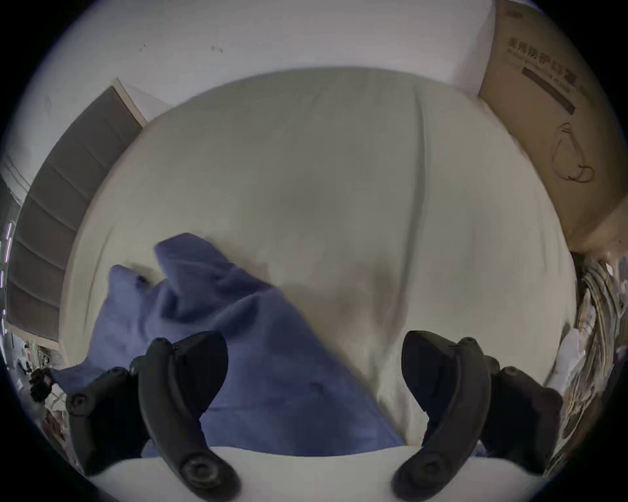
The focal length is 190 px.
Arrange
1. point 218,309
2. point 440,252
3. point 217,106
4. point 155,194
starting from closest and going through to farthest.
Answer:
point 440,252 → point 218,309 → point 155,194 → point 217,106

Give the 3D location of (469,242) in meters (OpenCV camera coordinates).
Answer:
(0.148, -0.009, 0.137)

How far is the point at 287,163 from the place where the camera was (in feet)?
0.641

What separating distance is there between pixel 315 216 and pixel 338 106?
0.746ft

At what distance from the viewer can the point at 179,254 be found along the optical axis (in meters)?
0.178

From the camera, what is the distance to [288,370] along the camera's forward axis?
11.6 centimetres

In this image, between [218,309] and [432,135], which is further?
[432,135]

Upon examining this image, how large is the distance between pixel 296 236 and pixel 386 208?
86 millimetres

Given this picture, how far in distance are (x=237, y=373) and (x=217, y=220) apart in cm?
14.6

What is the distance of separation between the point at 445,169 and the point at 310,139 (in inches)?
6.77

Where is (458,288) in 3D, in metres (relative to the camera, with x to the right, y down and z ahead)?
(0.121, 0.031, 0.124)

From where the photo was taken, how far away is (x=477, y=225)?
0.142 meters

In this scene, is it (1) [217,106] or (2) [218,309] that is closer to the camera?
(2) [218,309]

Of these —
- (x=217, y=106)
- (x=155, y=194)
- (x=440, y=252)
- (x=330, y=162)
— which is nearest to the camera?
(x=440, y=252)

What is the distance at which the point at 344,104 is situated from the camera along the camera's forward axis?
24.6cm

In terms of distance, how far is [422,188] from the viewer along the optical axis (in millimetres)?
165

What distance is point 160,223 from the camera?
19.1 centimetres

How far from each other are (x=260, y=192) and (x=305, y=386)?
0.608ft

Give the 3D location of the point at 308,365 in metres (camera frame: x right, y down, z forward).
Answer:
(-0.004, 0.080, 0.115)

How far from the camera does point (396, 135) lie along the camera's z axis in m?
0.201

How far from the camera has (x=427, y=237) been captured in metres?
0.144

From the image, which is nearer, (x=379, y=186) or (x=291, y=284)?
(x=291, y=284)

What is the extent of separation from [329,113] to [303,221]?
0.666 feet
